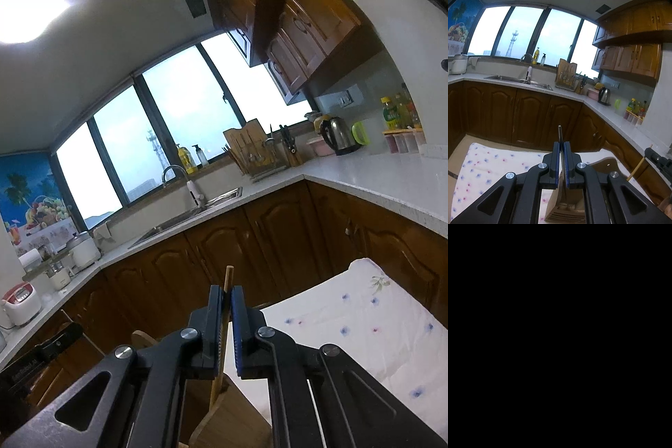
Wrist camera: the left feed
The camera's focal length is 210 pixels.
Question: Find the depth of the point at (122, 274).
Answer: Roughly 4.2 feet

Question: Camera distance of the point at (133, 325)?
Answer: Roughly 4.4 feet

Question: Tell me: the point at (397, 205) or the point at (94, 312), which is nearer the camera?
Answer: The point at (397, 205)

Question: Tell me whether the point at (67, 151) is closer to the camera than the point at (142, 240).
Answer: No

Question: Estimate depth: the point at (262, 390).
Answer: Roughly 0.7 feet

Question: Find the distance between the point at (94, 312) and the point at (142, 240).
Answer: Roughly 2.0 feet

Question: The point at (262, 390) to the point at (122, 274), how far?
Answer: Roughly 4.2 feet

